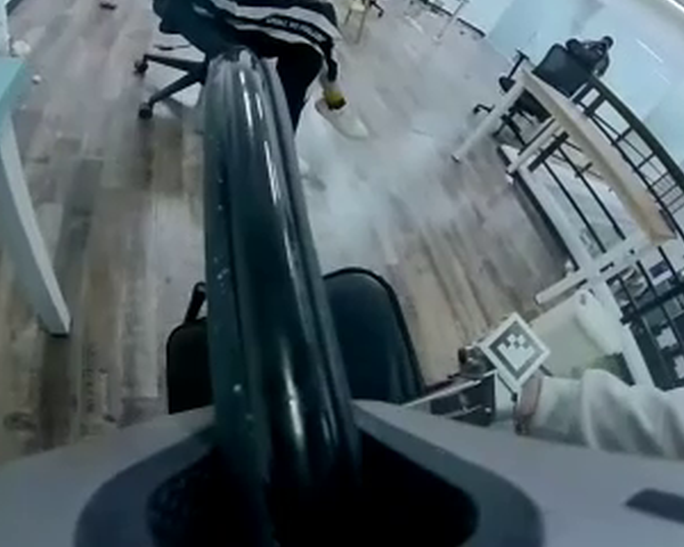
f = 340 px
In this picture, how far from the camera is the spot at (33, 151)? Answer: around 0.91 m
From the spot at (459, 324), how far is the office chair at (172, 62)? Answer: around 1.84 m
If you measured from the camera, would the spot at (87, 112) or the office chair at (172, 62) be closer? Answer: the spot at (87, 112)
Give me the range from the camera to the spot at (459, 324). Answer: around 1.58 m
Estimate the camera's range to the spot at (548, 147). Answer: around 2.67 m
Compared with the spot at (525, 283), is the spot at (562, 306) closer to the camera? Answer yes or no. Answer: yes
